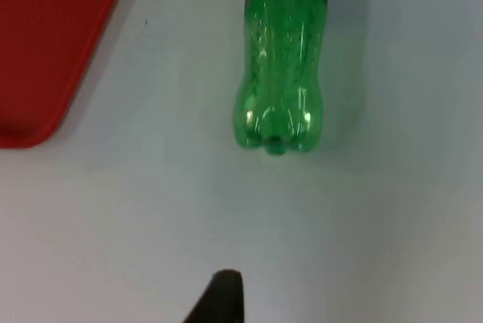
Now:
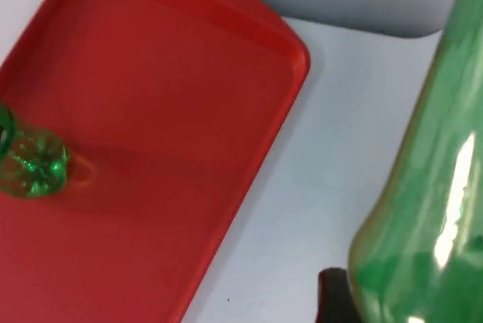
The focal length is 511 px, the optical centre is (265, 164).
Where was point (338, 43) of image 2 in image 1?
out of view
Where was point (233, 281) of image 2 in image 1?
[146, 7]
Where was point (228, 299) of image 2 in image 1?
[142, 26]
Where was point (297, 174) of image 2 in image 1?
out of view
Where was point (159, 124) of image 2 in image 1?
out of view
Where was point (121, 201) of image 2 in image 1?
out of view
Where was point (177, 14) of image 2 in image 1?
out of view
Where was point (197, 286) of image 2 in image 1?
[107, 14]
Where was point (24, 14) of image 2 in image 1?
out of view
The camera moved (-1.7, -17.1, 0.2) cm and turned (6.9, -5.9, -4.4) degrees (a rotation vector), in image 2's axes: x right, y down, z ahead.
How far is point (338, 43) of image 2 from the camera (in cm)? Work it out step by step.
In image 1: out of view, so can't triangulate
Depth by eye ≈ 46.7 cm
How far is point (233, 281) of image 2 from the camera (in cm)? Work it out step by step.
In image 1: (146, 7)
Lens distortion: small
With the camera's turn undone = (146, 7) rotated by (-6.9, 5.9, 4.4) degrees = (212, 68)
Disparity in y = 68 - 281 = -213 px
Pixels from centre = 68 - 164 = -96 px
Depth = (focal length * move down - pixels from centre * move ahead) / disparity = (511 * (-17.1) - (-96) * 0.2) / (-213) = (-8738.1 - (-19.2)) / (-213) = -8718.9 / (-213) = 40.9 cm
